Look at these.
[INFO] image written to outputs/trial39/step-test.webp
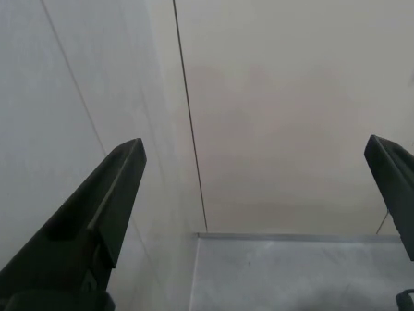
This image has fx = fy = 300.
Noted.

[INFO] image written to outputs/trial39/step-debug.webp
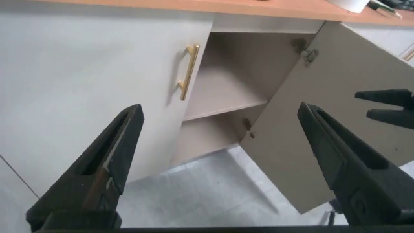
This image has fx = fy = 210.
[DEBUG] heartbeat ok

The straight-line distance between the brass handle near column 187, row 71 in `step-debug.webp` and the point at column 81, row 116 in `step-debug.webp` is 8.9 in.
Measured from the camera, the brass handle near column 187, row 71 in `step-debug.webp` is 17.2 in away.
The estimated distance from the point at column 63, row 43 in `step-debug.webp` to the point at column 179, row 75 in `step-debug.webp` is 9.0 in.
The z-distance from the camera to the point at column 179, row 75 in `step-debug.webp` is 18.4 in.
